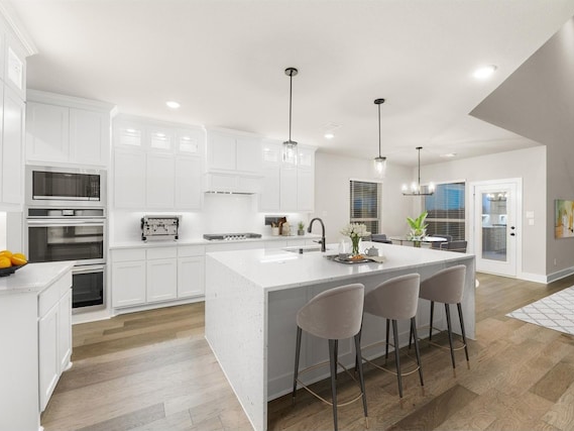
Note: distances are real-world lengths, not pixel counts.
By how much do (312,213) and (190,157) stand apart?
2.79 meters

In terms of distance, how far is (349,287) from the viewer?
1730 mm

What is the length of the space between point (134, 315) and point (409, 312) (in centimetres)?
340

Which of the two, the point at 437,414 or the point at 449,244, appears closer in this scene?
the point at 437,414

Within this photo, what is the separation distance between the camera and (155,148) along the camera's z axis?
13.4 ft

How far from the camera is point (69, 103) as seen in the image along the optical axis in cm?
331

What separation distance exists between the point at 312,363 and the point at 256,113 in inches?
122

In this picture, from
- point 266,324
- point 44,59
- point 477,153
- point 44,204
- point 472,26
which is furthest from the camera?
point 477,153

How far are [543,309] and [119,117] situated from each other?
21.4ft

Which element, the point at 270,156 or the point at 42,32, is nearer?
the point at 42,32

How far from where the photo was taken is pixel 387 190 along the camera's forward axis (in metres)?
7.42

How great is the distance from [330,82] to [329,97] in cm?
39

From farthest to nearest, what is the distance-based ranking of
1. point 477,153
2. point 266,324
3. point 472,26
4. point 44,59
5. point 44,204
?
1. point 477,153
2. point 44,204
3. point 44,59
4. point 472,26
5. point 266,324

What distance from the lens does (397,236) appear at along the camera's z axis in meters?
7.56

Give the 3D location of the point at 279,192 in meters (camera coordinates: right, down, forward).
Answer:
(-0.13, -0.44, 5.21)

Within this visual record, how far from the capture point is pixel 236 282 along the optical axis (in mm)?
2087

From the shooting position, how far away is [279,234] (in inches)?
213

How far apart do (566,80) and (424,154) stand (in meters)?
3.20

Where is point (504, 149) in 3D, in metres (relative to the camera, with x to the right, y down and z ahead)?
(4.54, -1.37, 5.80)

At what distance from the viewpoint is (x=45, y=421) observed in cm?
183

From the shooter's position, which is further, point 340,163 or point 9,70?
point 340,163

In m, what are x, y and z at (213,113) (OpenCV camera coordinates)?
(-1.01, -1.40, 3.82)

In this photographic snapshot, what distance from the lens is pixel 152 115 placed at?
13.0ft
